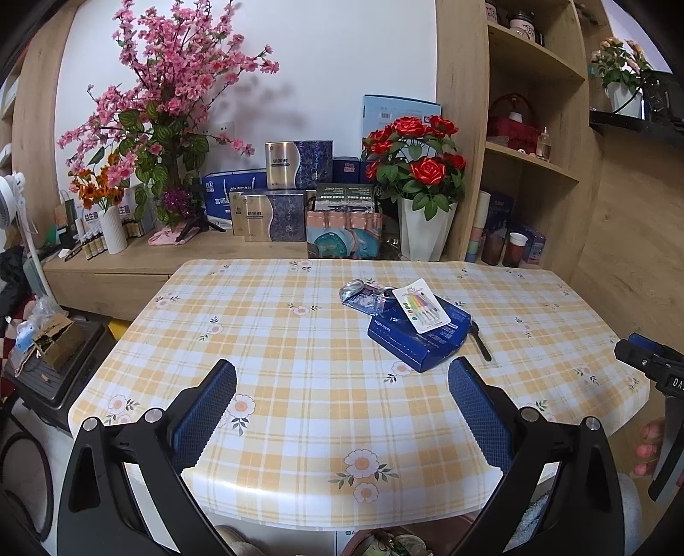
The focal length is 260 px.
- How far back from the lens is point (419, 418)?
- 30 cm.
- Can you tell how far point (152, 304) is from the camera?
- 48 cm.
- I'm checking: point (454, 118) further than 40 cm from the camera?
- Yes.
- How far back from the lens is point (275, 348)?
- 41 cm.
- Who's farther from the camera here, point (502, 181) or point (406, 308)?
- Point (502, 181).
- Find the distance between point (453, 291) and the camera.
- 57 cm.
